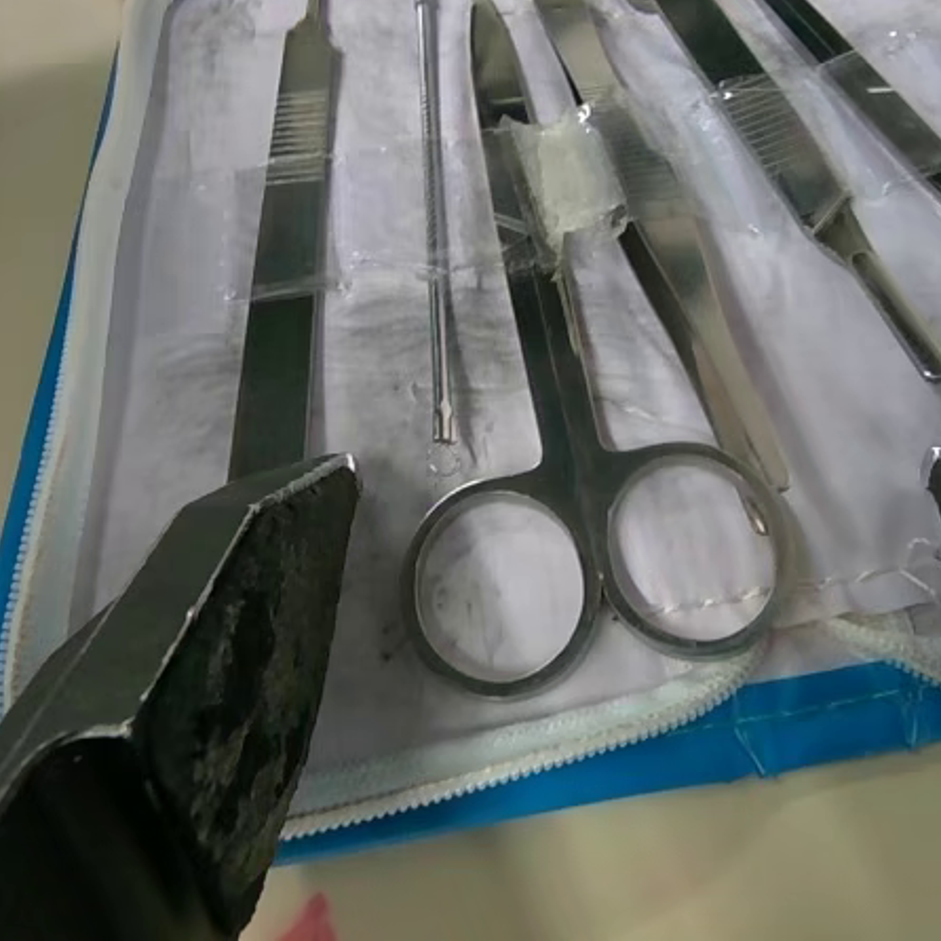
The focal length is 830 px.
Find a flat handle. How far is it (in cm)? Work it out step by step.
Location: (287, 245)
Edges: (260, 226), (325, 234)
Span in the image = √((325 - 260)² + (234 - 226)²) = 65 px
True span ≈ 1.1 cm
Depth = focal length × true span / span in the image = 830 × 1.1 / 65 = 14.0 cm
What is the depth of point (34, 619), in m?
0.09
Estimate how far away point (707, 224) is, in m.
0.13
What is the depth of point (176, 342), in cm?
11.7
